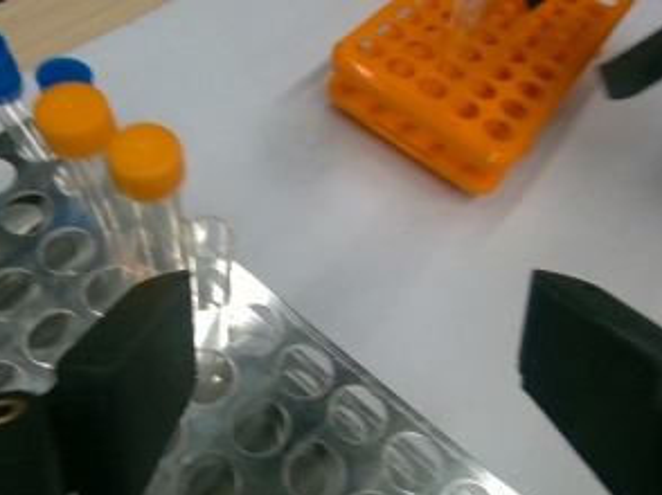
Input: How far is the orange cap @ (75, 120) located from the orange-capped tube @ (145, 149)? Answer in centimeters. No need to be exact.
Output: 2 cm.
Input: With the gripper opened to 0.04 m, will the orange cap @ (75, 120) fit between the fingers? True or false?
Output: True.
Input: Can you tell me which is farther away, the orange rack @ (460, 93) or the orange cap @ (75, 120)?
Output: The orange rack.
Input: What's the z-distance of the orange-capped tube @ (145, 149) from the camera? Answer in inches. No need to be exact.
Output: 5 in.
